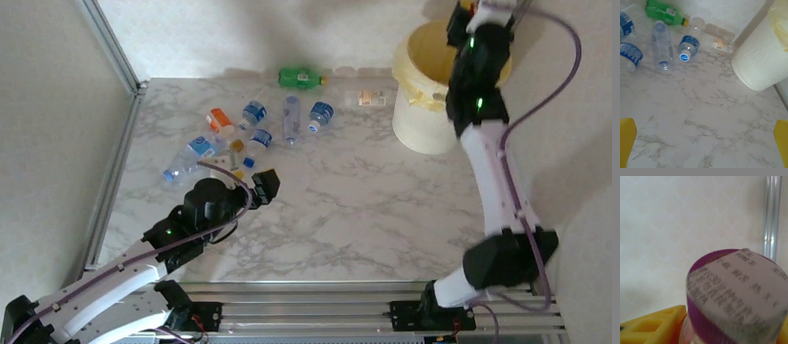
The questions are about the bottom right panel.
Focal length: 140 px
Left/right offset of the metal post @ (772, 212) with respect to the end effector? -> Something like 13.6 centimeters to the right.
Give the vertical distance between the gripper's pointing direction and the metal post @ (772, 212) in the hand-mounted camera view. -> Around 2.7 centimeters up, I think.
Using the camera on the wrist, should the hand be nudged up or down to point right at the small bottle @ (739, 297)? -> Up.
